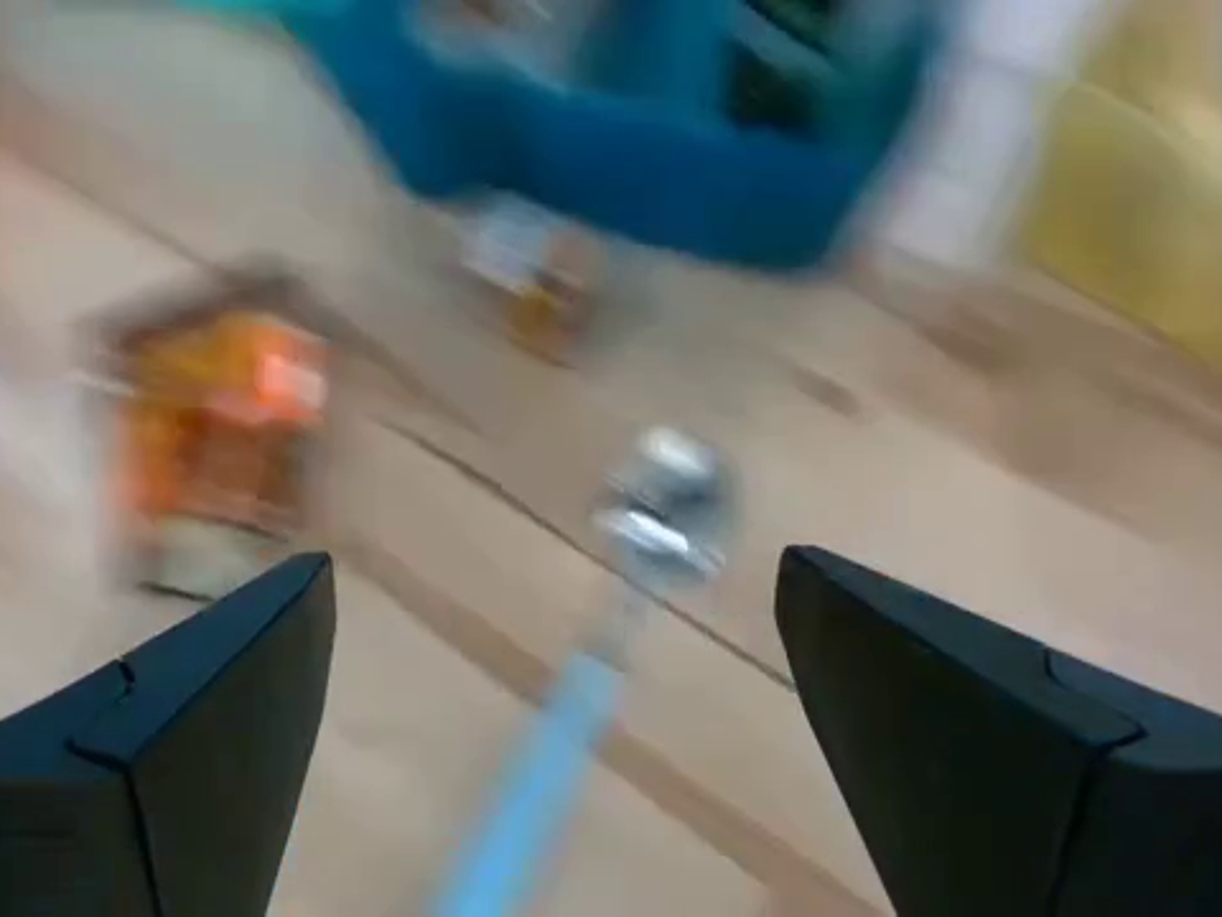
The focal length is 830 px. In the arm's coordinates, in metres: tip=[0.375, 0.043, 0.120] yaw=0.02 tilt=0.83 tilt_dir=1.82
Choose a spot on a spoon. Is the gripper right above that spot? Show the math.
Spoon: at (602, 640)
Going straight down, the gripper lands at: (652, 720)
Gap right in the picture ≈ -0.013 m
Gap up in the picture ≈ 0.022 m
Picture right, in the arm's axes = (cos(yaw), sin(yaw)) = (cos(0.02), sin(0.02)) = (1.000, 0.020)
Picture up, in the arm's axes = (-sin(yaw), cos(yaw)) = (-0.020, 1.000)
Move = gap right × picture right + gap up × picture up = -0.013 × (1.000, 0.020) + 0.022 × (-0.020, 1.000) = (-0.013, 0.022) m
Goal = tip + move = (0.375, 0.043) + (-0.013, 0.022) = (0.362, 0.065) m
Distance to move = √((-0.013)² + 0.022²) = 0.026 m
Lined up (within 0.02 m)? 0.026 ≥ 0.02, so no
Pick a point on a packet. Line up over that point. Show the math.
Packet: at (210, 434)
Going straight down, the gripper lands at: (652, 720)
Gap right in the picture ≈ -0.126 m
Gap up in the picture ≈ 0.085 m
Picture right, in the arm's axes = (cos(yaw), sin(yaw)) = (cos(0.02), sin(0.02)) = (1.000, 0.020)
Picture up, in the arm's axes = (-sin(yaw), cos(yaw)) = (-0.020, 1.000)
Move = gap right × picture right + gap up × picture up = -0.126 × (1.000, 0.020) + 0.085 × (-0.020, 1.000) = (-0.128, 0.082) m
Goal = tip + move = (0.375, 0.043) + (-0.128, 0.082) = (0.247, 0.125) m
Distance to move = √((-0.128)² + 0.082²) = 0.152 m
Lined up to begin with (within 0.02 m)? 0.152 ≥ 0.02, so no
